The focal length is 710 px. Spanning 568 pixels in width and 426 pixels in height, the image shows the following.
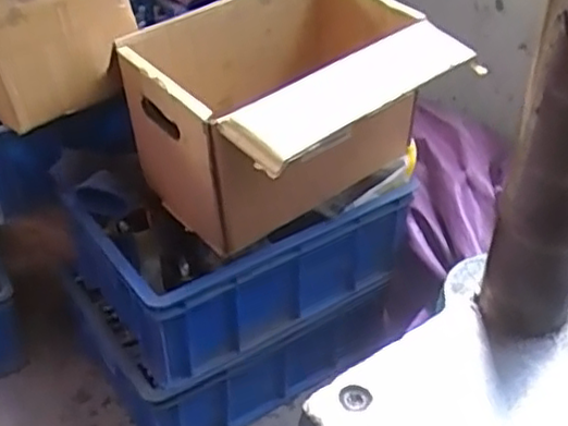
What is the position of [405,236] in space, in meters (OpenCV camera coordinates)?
(0.164, 0.032, 0.962)

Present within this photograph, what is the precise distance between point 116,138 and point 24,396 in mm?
403

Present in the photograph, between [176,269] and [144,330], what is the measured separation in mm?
194

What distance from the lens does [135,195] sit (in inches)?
34.92

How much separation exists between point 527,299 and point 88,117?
1.942 feet

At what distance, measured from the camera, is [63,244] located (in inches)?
41.48

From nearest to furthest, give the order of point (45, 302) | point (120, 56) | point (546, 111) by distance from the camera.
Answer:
1. point (546, 111)
2. point (120, 56)
3. point (45, 302)

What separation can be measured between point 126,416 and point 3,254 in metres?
0.323

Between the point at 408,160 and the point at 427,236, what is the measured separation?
0.129 metres

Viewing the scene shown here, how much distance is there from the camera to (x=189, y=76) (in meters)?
0.901

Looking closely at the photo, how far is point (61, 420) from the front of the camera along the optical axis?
96.2 cm

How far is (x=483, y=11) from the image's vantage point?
1148mm

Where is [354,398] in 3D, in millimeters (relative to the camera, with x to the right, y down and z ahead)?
(46, 121, 470)

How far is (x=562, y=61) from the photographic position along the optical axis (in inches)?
15.73

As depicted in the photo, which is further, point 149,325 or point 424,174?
point 424,174

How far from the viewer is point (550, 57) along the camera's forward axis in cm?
40.9

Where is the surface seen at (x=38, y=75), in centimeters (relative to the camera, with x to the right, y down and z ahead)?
(-28.9, -16.2, 84.4)

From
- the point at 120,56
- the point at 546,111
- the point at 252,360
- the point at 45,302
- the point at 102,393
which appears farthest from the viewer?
the point at 45,302

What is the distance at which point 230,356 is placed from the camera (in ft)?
2.862

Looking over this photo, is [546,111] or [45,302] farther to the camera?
[45,302]

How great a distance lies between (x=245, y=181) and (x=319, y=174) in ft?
0.376

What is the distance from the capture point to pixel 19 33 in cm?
79.6

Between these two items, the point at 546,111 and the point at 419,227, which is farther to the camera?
the point at 419,227
